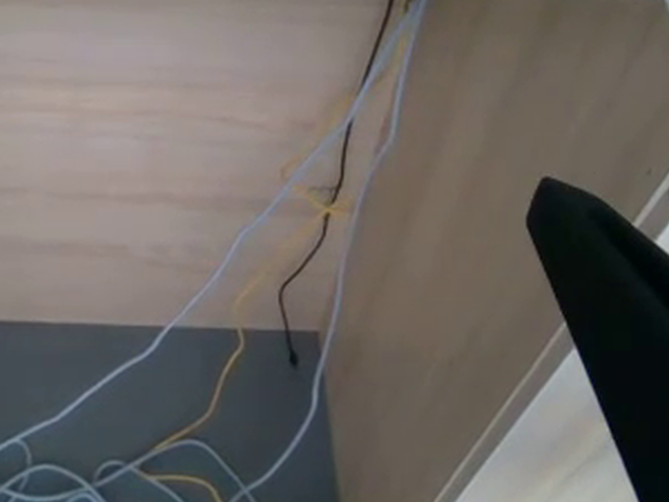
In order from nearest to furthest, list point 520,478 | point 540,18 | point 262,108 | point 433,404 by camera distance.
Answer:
point 540,18 < point 520,478 < point 433,404 < point 262,108

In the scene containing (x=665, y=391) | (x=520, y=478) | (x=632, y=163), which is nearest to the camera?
(x=665, y=391)

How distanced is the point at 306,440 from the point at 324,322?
19.0 cm

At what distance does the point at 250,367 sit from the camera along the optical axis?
1256 mm

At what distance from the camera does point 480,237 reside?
2.388 ft

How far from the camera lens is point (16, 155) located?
959 millimetres

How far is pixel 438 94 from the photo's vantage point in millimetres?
829

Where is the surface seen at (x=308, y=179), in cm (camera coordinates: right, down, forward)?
(-3.7, -9.6, 103.9)

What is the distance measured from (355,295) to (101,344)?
0.453 meters

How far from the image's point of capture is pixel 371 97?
0.946 metres

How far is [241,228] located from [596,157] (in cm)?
64.5

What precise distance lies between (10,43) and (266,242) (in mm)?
468

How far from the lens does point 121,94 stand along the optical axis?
915mm

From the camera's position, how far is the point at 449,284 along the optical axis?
79.2 centimetres

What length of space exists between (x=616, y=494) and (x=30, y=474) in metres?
0.787

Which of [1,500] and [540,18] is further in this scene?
[1,500]

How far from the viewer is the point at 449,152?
2.625 feet

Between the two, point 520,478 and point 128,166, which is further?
point 128,166

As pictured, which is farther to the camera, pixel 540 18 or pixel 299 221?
pixel 299 221

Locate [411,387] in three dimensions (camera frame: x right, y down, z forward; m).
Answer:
(0.084, 0.157, 0.890)

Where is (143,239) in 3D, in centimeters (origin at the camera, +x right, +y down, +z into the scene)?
(-28.9, -1.4, 111.2)

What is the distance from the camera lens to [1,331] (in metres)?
1.211

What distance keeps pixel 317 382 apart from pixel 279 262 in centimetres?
22.4
